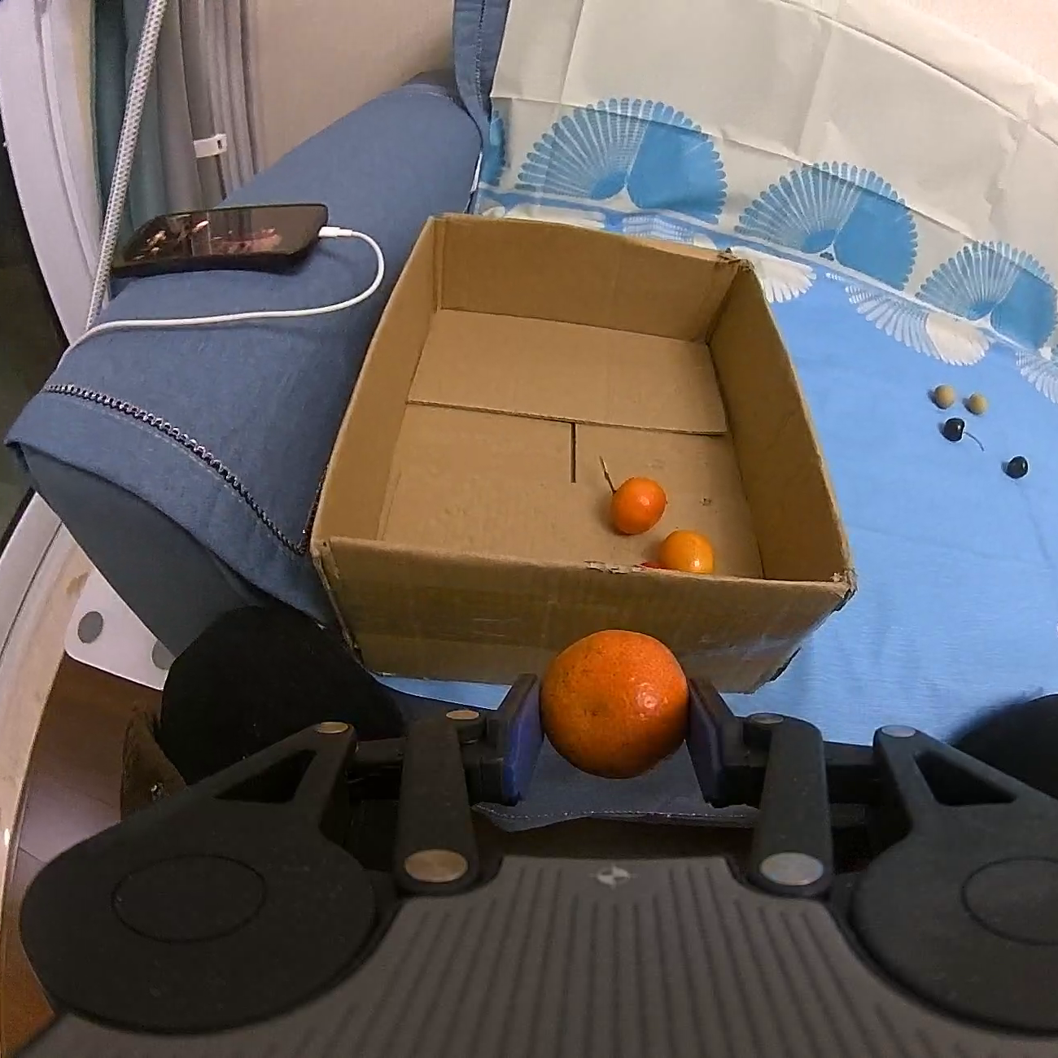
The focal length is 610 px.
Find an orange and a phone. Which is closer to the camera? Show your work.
Orange: at (614, 696), depth ≈ 12.7 cm
Phone: at (238, 237), depth ≈ 31.9 cm
Compare the depths: 12.7 < 31.9
Closer to the camera: orange
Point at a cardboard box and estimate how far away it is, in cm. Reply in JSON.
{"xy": [532, 351], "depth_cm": 51.6}
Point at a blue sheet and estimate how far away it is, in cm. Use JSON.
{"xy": [970, 560], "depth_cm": 51.6}
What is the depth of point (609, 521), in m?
0.432
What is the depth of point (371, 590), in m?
0.287
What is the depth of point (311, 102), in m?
0.747
